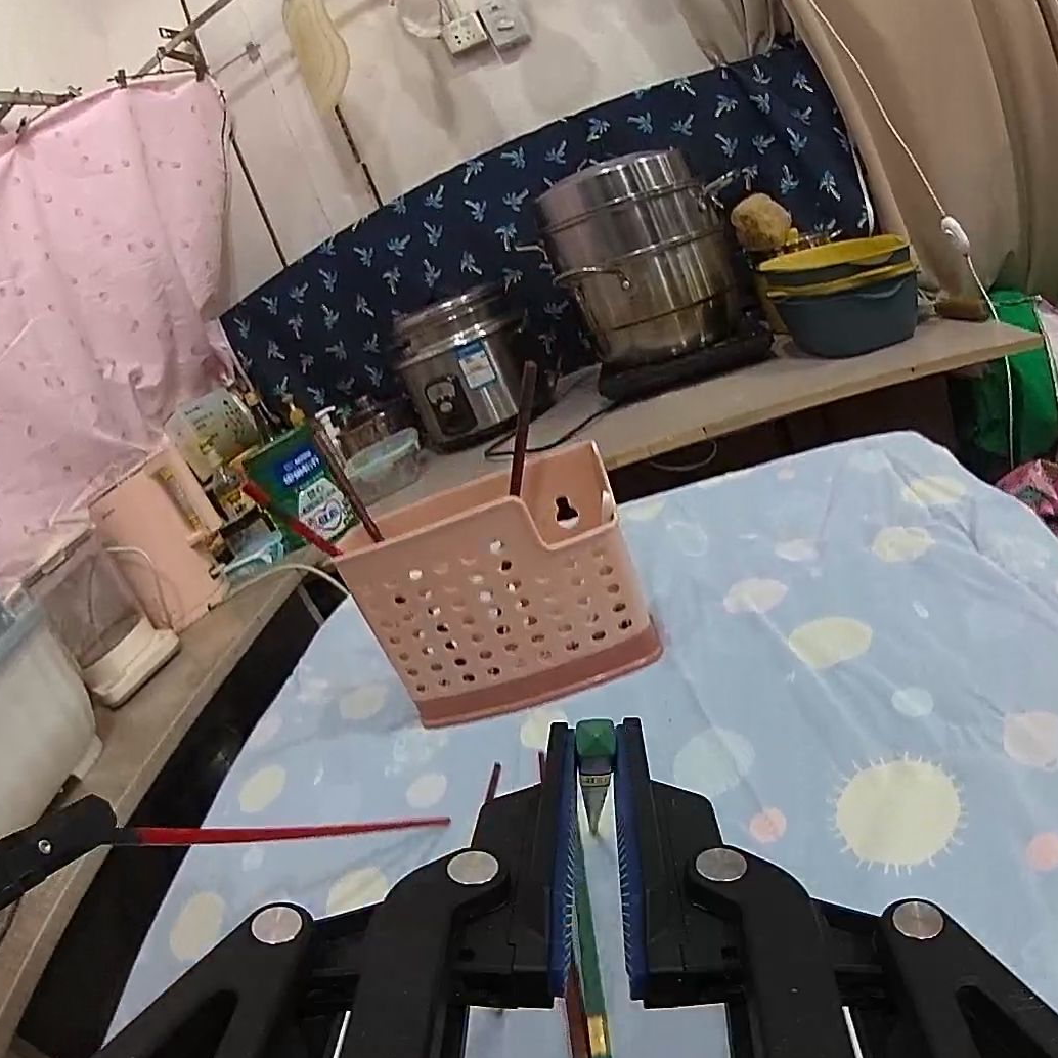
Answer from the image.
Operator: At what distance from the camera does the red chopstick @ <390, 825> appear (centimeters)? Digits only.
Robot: 37.0
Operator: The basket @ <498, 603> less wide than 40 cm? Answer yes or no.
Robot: Yes.
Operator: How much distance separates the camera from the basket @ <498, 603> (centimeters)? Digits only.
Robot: 40.1
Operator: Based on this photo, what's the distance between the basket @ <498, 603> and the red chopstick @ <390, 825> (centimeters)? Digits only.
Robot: 16.1
